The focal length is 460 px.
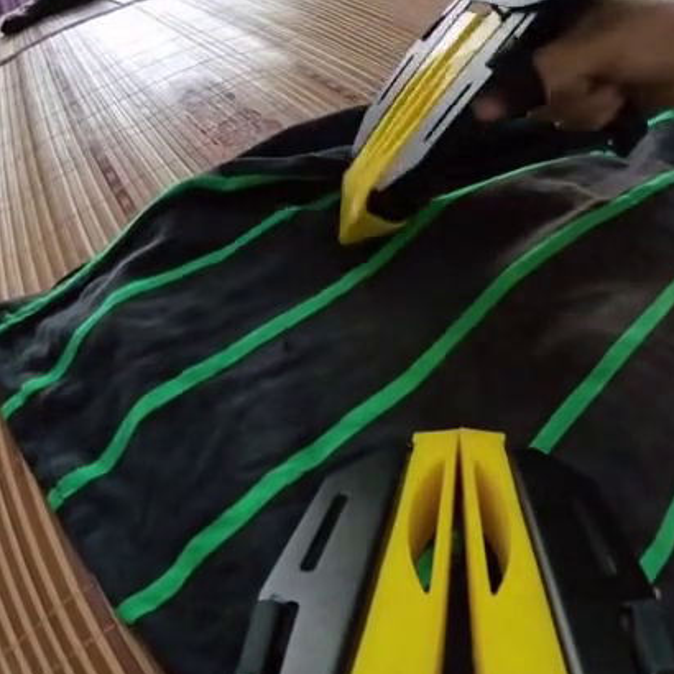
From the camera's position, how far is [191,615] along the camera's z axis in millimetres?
189

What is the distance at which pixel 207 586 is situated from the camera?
7.70 inches

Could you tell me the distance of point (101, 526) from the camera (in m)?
0.218

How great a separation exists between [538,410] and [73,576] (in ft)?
0.874

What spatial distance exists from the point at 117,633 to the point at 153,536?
0.054 m

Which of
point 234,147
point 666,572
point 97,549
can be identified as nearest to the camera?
point 666,572

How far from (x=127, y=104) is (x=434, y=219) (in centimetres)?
42.8

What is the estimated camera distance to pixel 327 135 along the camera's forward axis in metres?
0.383

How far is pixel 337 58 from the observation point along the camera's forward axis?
52.7 centimetres

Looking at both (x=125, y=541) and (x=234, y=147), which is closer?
(x=125, y=541)

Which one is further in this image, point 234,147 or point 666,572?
point 234,147

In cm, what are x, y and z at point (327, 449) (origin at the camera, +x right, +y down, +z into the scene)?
(-0.5, 5.3, 22.1)

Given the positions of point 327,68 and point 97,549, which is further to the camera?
point 327,68

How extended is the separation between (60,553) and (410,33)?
0.673 metres

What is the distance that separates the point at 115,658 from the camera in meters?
0.184

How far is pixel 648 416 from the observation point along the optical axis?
0.204 metres

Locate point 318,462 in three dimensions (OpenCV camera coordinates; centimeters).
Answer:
(-1.0, 5.8, 21.7)

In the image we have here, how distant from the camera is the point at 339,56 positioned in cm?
52.9

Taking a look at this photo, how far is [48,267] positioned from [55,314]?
7.9cm

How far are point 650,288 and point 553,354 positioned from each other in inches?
3.18

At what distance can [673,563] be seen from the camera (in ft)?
0.531

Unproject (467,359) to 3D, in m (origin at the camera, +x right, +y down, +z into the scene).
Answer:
(0.071, 0.011, 0.246)

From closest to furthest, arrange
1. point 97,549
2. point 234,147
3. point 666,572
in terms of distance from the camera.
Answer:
point 666,572 → point 97,549 → point 234,147
